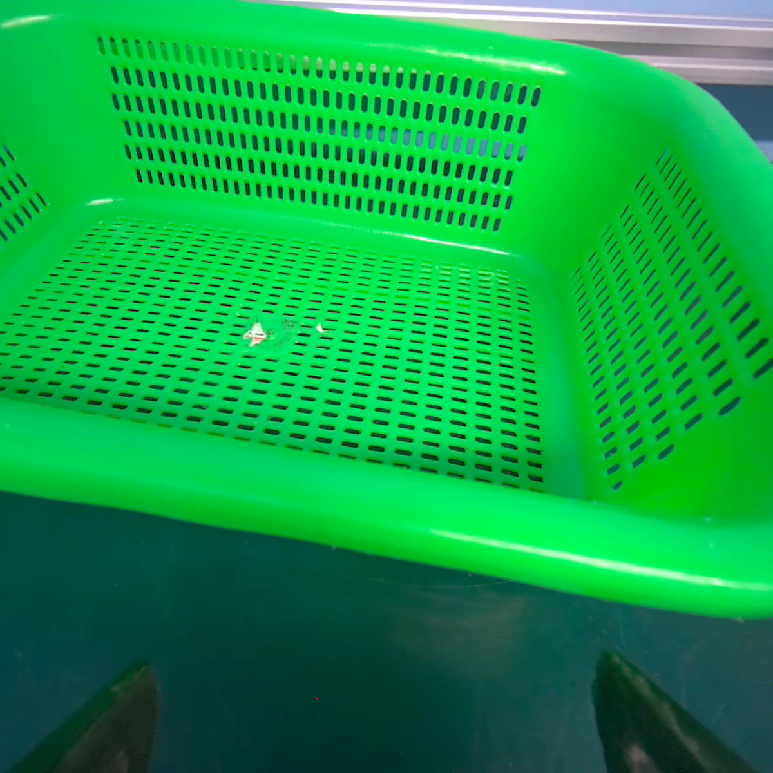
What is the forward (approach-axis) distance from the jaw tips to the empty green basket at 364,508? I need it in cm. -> ~0.8 centimetres
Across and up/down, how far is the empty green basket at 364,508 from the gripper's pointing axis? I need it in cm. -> left: 0.1 centimetres, then up: 3.1 centimetres
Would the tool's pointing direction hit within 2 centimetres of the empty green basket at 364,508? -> no
